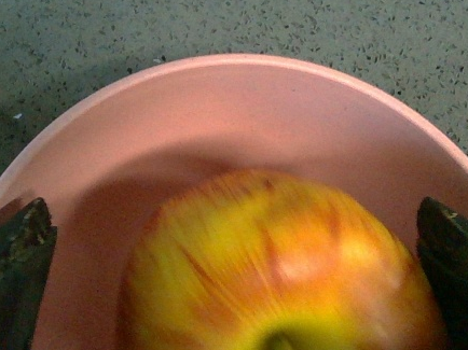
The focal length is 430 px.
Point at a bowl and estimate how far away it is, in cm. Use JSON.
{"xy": [181, 123], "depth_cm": 12.3}
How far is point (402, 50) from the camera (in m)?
0.178
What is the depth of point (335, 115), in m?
0.117
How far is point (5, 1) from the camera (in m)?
0.183
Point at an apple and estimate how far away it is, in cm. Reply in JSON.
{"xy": [260, 268], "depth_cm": 7.8}
